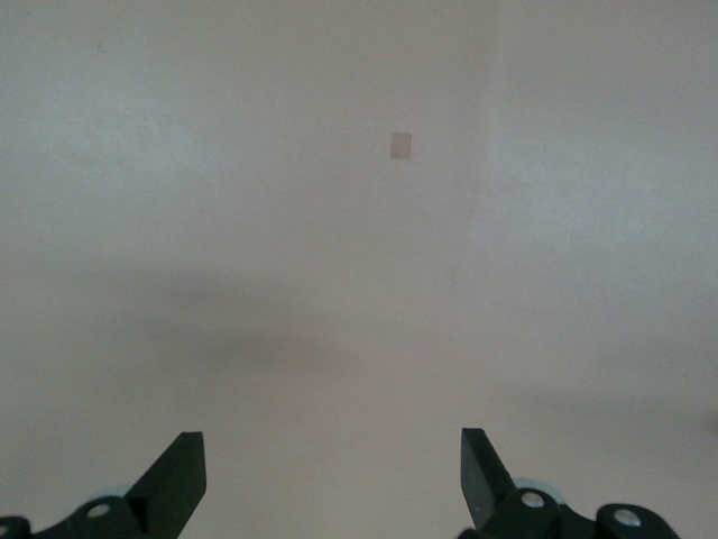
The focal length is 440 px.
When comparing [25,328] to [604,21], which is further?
[25,328]

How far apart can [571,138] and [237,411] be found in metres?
0.520

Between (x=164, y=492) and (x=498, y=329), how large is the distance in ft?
1.509

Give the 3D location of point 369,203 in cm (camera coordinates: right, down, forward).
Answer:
(0.8, -8.3, 51.4)

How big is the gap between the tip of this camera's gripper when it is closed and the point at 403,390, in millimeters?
386

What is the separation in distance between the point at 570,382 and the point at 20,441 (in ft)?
2.332

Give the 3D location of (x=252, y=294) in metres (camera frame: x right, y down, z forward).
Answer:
(-0.134, 0.025, 0.533)

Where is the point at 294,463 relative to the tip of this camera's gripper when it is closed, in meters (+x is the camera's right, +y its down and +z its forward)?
(-0.077, 0.179, 0.390)

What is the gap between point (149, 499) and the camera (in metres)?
0.114

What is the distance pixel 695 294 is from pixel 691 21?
0.305 m

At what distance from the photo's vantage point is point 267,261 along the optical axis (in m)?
0.527

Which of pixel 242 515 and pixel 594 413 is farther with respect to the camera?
pixel 242 515

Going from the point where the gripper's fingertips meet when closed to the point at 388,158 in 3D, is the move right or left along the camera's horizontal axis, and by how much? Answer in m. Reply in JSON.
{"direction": "right", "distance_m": 0.041}

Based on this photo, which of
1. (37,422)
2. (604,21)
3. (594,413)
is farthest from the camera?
(37,422)

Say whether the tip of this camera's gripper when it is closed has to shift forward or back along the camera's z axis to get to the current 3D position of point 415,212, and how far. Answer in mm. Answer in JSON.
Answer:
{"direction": "forward", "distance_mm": 349}

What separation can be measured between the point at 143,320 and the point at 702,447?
0.709 m

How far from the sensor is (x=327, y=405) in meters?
0.544

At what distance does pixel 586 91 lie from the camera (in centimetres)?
48.9

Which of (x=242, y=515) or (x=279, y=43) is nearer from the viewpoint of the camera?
(x=279, y=43)

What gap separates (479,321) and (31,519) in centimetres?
64.6

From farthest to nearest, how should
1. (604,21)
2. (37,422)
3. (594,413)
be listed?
(37,422), (594,413), (604,21)

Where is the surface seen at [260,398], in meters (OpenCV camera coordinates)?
(-0.128, 0.156, 0.547)

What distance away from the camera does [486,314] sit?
20.58 inches

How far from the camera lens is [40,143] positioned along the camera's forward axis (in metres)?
0.524

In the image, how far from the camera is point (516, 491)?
0.357 feet

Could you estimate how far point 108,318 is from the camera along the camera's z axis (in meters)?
0.545

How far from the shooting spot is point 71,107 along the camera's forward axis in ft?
1.699
